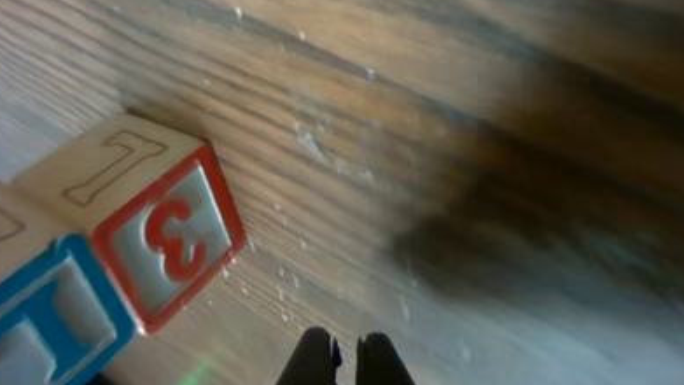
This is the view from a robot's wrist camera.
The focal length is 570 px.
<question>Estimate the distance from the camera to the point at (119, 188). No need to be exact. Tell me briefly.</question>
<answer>The depth is 11 cm.</answer>
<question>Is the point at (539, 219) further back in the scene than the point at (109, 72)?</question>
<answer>no</answer>
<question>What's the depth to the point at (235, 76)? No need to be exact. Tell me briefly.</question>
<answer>It's roughly 9 cm from the lens.</answer>
